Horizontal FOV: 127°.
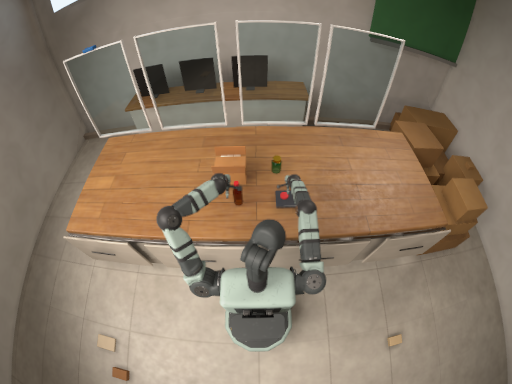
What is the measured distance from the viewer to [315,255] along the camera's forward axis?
837 millimetres

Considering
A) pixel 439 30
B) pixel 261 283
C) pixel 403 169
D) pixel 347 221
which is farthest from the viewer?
pixel 439 30

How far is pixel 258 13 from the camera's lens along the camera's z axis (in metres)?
2.128

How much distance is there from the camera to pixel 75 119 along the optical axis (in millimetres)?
2978

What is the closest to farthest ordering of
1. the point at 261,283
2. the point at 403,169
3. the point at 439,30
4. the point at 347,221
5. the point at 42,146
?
1. the point at 261,283
2. the point at 347,221
3. the point at 403,169
4. the point at 439,30
5. the point at 42,146

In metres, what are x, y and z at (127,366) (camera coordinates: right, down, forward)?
(-1.169, 1.588, 1.436)

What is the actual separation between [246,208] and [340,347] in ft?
4.827

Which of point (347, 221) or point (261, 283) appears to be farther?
point (347, 221)

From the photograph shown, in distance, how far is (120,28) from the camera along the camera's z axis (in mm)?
2069

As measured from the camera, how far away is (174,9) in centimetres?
200.4

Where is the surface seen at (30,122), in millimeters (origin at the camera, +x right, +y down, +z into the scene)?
(-3113, -959, 1978)

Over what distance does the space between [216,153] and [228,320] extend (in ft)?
4.130

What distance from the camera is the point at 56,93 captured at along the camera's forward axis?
7.884ft

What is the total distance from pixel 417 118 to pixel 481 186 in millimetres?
1357

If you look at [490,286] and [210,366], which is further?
[490,286]

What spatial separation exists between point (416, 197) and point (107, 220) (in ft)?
7.903

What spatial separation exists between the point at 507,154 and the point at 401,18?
2.144m

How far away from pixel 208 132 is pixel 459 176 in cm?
290.0

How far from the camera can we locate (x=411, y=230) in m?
1.410

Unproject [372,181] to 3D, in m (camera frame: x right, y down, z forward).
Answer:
(0.912, -0.082, 1.644)

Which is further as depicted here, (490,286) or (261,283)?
(490,286)

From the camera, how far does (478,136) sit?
2063mm

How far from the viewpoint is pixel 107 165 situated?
5.891 feet
